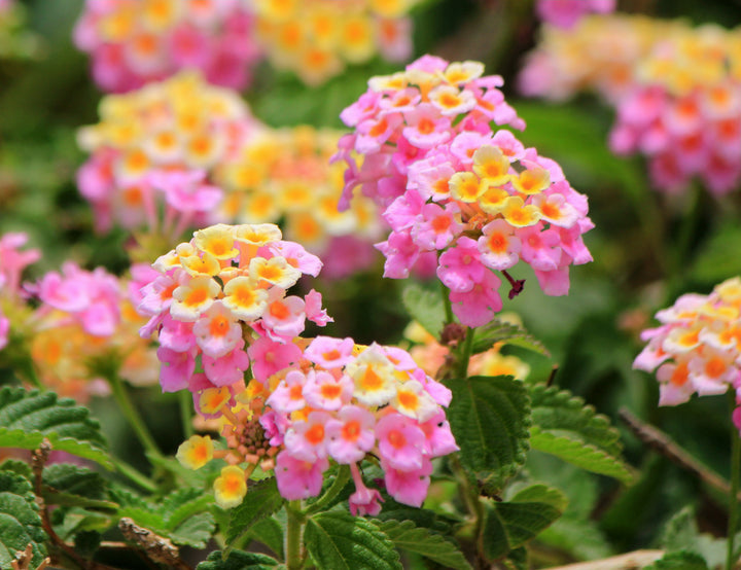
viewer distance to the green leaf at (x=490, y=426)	9.9 inches
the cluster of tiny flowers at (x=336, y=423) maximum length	1.6 inches
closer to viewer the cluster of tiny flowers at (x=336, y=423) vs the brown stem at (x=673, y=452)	the cluster of tiny flowers
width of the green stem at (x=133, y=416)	0.1 inches
